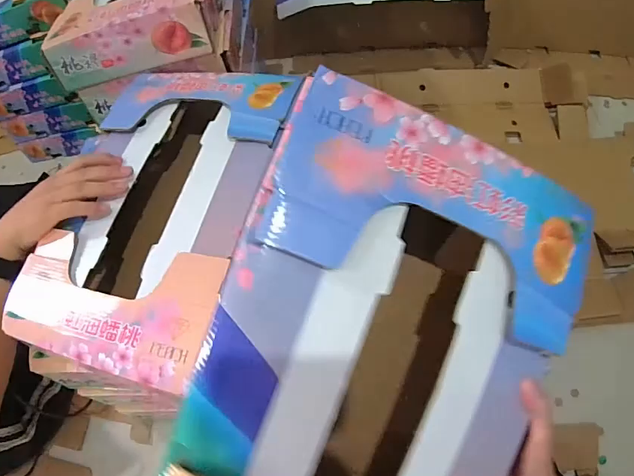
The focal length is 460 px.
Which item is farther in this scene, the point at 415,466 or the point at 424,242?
the point at 424,242

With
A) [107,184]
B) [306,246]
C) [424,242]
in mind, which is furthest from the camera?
[107,184]

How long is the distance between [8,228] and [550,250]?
1.771 feet

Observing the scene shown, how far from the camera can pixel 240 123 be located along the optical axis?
0.514 m

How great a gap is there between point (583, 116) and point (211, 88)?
0.838 metres

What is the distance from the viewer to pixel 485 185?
313 millimetres

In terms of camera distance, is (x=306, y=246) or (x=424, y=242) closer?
(x=306, y=246)

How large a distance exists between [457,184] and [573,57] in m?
1.097

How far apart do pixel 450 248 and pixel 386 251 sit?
119mm

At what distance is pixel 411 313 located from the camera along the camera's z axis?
38.6cm

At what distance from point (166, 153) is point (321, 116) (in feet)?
1.326

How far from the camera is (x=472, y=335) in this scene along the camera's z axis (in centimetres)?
30.2

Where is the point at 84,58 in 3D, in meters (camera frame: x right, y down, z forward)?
(-0.331, -0.262, 0.566)

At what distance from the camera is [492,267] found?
12.16 inches

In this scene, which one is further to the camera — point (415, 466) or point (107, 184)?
point (107, 184)

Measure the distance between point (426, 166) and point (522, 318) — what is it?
0.126 meters

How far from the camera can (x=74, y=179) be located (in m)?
0.452

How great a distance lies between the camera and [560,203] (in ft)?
1.063

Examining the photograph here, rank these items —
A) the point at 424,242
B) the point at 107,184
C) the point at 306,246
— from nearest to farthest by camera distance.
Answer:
the point at 306,246
the point at 424,242
the point at 107,184

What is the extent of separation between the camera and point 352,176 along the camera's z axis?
29.5 centimetres

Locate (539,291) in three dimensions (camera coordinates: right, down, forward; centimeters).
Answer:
(16.3, 3.8, 30.7)

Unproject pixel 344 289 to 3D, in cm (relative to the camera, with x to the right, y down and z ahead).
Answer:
(1.7, 3.3, 29.1)

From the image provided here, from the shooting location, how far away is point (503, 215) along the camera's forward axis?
0.312 m
